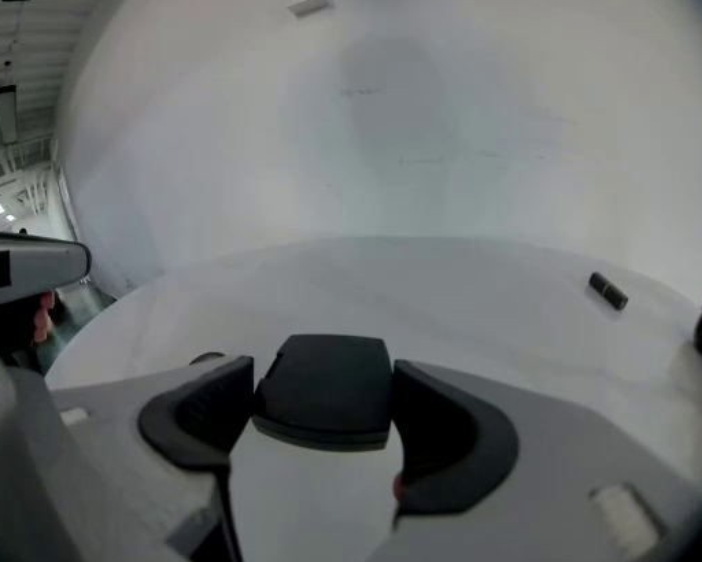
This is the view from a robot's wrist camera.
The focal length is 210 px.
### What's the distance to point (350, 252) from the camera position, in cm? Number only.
40.8

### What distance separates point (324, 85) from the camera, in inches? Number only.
12.4

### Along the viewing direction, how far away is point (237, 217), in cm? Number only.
52.7

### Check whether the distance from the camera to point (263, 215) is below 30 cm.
no

